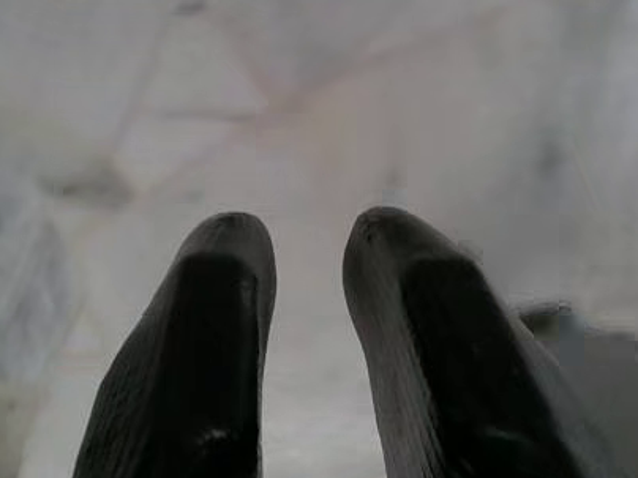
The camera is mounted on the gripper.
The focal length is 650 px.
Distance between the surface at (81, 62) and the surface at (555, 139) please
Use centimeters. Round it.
57
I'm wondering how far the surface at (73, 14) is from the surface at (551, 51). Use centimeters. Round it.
58
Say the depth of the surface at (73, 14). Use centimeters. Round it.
77
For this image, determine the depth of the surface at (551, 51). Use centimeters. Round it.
69
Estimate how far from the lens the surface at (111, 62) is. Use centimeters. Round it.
77
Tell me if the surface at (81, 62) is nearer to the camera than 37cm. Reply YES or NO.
NO
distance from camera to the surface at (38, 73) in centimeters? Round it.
78
